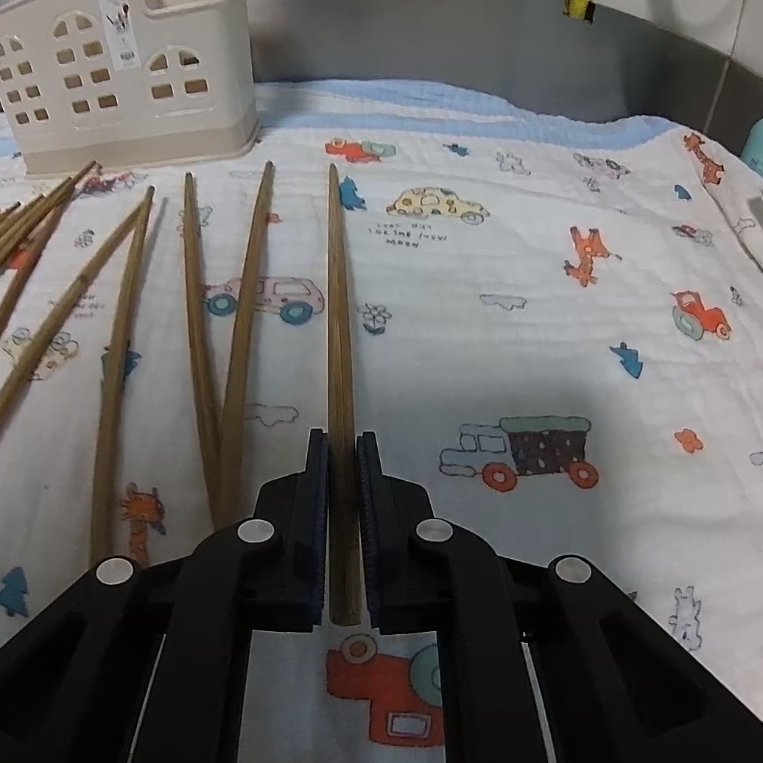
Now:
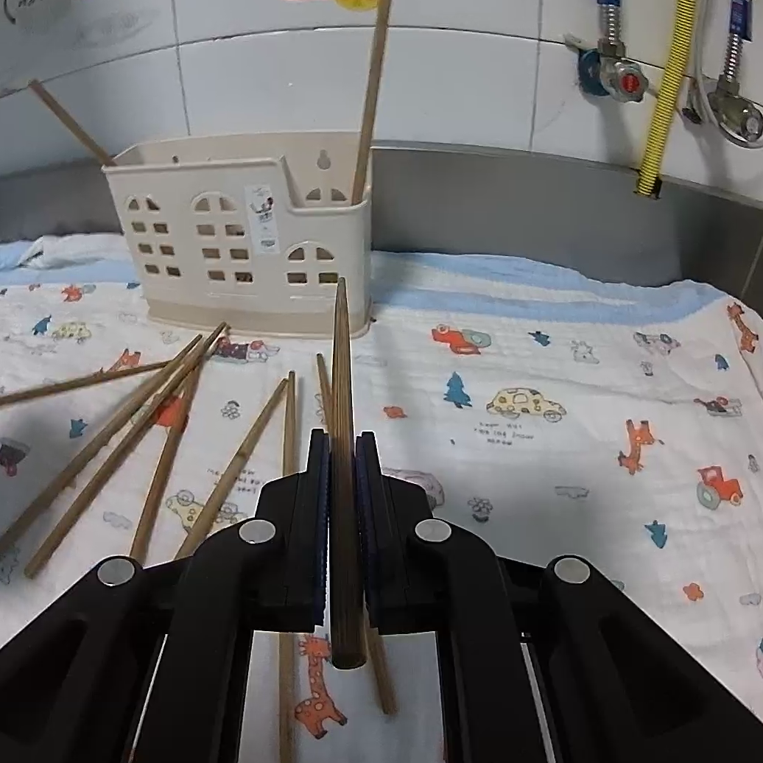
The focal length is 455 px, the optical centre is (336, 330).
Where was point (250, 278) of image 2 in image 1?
[113, 101]
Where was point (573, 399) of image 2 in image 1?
[499, 202]
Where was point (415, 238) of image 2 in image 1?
[312, 67]
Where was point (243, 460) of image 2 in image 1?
[84, 285]
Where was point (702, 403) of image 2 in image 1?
[666, 224]
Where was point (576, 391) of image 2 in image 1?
[502, 193]
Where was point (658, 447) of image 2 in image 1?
[615, 262]
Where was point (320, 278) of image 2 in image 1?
[186, 87]
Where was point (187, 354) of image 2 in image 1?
[50, 195]
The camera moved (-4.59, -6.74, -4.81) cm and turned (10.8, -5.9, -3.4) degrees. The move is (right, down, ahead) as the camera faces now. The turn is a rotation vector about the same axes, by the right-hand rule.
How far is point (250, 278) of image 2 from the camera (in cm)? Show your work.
Same point in image 1: (113, 101)
Lens distortion: too large to triangulate
Depth ~ 32.3 cm
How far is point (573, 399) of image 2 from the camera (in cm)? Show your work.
Same point in image 1: (499, 202)
Lens distortion: too large to triangulate
Depth ~ 28.1 cm
